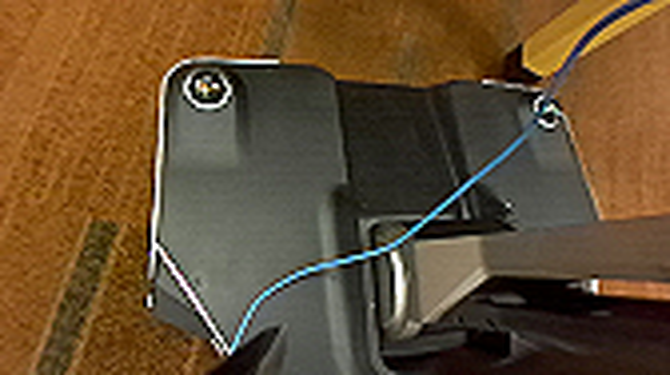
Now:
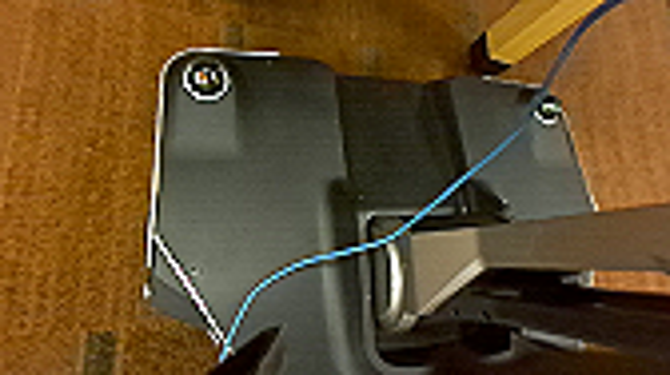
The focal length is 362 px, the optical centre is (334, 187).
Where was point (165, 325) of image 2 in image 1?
hidden
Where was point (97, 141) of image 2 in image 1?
[145, 55]
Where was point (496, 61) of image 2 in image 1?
[532, 73]
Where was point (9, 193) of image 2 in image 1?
[59, 80]
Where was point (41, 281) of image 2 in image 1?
[65, 162]
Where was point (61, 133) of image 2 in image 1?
[116, 41]
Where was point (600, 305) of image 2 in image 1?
on the gripper
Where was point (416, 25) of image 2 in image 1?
[457, 27]
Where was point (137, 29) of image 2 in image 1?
out of view
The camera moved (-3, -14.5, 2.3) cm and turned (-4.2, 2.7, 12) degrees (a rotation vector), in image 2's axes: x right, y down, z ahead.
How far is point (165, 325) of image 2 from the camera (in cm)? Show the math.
Same point in image 1: hidden, so can't triangulate
Estimated depth ≈ 64.2 cm
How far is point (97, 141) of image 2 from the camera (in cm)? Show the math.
Same point in image 1: (145, 55)
Lens distortion: small
Corrected for the turn = (145, 55) rotated by (4.2, -2.7, -12) degrees = (90, 67)
Disparity in y = 67 - 141 = -74 px
Pixels from centre = 67 - 187 = -120 px
Depth = (focal length · move down - pixels from centre · move ahead) / disparity = (362 · (-14.5) - (-120) · 2.3) / (-74) = (-5249 - (-276)) / (-74) = -4973 / (-74) = 67.2 cm
